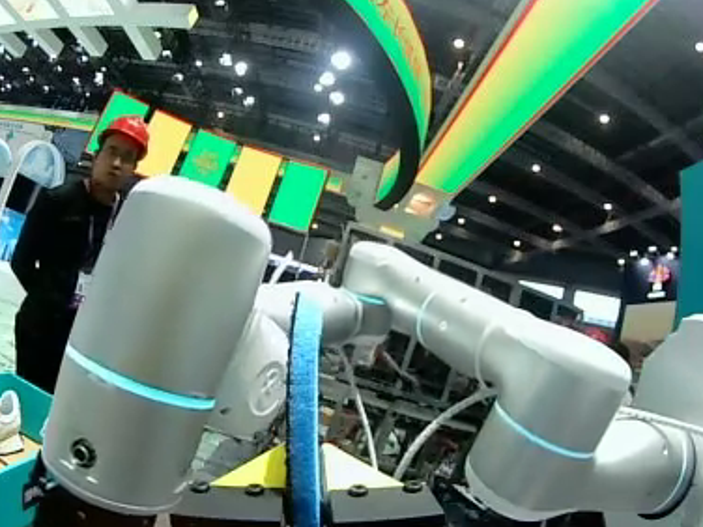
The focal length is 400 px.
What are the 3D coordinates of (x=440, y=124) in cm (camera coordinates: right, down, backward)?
(139.0, -217.9, -580.4)

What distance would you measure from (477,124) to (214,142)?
4.66 metres

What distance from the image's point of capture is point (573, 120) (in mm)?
5163

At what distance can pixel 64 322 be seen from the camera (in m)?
1.16

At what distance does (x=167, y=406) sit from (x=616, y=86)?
19.669 feet

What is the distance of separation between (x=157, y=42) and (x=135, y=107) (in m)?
1.65

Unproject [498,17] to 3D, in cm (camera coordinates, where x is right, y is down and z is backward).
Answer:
(189.0, -315.1, -407.4)

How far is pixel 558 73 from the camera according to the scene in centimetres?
366.0

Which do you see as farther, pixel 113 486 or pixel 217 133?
pixel 217 133

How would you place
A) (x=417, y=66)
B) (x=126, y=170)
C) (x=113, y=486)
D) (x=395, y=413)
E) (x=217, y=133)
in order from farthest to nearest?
(x=217, y=133) → (x=417, y=66) → (x=395, y=413) → (x=126, y=170) → (x=113, y=486)

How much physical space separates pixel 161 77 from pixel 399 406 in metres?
7.08

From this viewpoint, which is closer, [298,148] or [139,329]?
[139,329]

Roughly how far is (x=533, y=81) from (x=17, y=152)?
6738 mm

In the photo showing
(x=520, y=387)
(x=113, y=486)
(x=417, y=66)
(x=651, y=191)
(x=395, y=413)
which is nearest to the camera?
(x=113, y=486)

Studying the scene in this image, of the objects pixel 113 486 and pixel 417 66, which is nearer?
pixel 113 486

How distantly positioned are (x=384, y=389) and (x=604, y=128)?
17.827 feet

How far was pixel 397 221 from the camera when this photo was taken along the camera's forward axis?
7383 mm

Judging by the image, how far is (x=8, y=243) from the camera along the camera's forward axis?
4.04m

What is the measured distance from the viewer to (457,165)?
20.100ft

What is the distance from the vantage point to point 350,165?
7.50 meters

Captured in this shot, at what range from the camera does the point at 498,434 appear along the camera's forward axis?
322mm

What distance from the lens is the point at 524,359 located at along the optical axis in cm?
33.3

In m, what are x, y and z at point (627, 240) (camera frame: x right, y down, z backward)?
(5.644, -0.624, -6.666)
